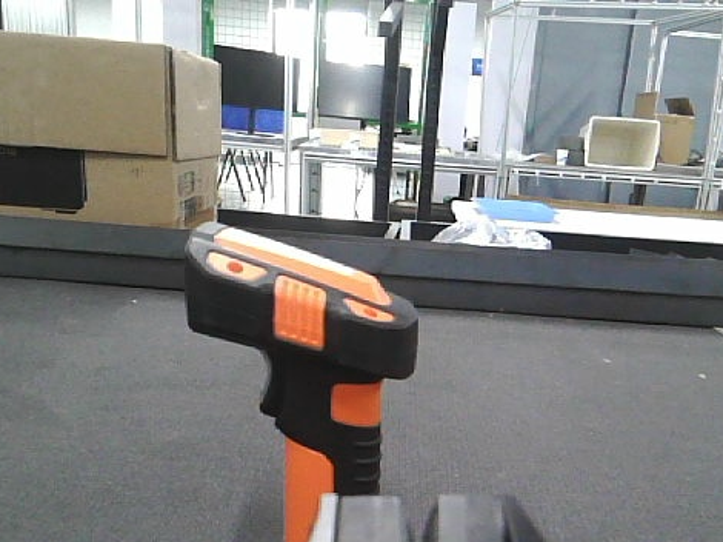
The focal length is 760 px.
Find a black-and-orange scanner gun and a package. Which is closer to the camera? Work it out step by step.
Black-and-orange scanner gun: pixel (334, 334), depth ~ 30.8 cm
Package: pixel (51, 127), depth ~ 93.7 cm
Depths: 30.8 < 93.7
Closer: black-and-orange scanner gun
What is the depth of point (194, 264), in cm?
30.3
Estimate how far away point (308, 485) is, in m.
0.346
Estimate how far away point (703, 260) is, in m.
0.981
